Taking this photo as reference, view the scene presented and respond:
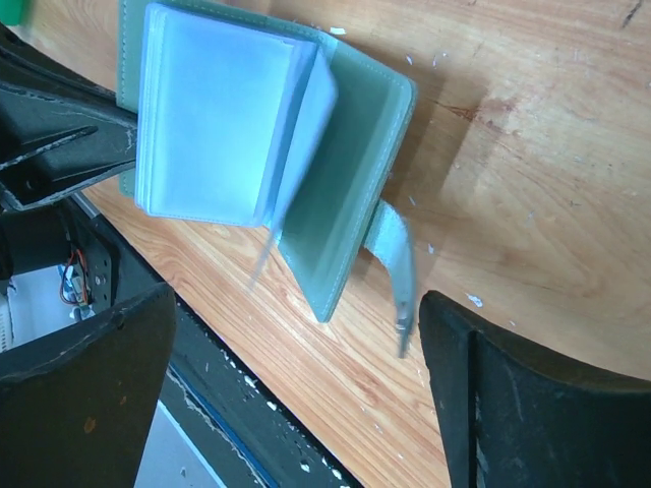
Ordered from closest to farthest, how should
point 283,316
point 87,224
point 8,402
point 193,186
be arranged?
1. point 8,402
2. point 193,186
3. point 283,316
4. point 87,224

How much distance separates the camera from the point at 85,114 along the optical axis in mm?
188

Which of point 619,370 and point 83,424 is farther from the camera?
point 619,370

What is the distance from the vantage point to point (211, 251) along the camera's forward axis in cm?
28.9

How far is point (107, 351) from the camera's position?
9.9 centimetres

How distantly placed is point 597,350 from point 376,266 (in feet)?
0.295

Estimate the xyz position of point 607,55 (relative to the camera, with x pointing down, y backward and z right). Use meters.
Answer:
(-0.055, -0.127, 0.082)

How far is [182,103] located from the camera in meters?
0.177

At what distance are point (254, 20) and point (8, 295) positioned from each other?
80.4 centimetres

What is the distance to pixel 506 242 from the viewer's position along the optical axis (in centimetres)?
15.9

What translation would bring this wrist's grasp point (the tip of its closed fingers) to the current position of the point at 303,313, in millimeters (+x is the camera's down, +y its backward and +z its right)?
(21, -92, -2)

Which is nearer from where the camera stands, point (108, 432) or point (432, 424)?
point (108, 432)

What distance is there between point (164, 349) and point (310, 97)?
112mm

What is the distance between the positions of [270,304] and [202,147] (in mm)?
108

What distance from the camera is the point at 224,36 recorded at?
0.166 m

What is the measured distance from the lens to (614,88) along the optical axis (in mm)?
128

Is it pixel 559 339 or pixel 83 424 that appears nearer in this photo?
pixel 83 424

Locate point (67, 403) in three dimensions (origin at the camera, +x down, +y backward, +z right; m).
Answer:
(0.031, -0.083, -0.050)

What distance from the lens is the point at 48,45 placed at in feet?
1.288

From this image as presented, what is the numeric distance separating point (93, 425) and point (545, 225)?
144 millimetres

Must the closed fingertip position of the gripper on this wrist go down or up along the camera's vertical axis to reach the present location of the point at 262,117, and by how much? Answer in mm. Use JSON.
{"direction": "up", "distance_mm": 71}

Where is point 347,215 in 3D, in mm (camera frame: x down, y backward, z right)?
(-11, -168, 8)

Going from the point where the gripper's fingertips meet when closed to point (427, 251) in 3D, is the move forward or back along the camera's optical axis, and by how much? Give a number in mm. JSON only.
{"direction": "forward", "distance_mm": 32}

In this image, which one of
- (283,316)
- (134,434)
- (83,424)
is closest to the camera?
(83,424)

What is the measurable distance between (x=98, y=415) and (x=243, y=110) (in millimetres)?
129

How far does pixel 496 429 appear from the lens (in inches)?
3.35

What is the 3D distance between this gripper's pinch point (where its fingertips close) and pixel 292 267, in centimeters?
6.2
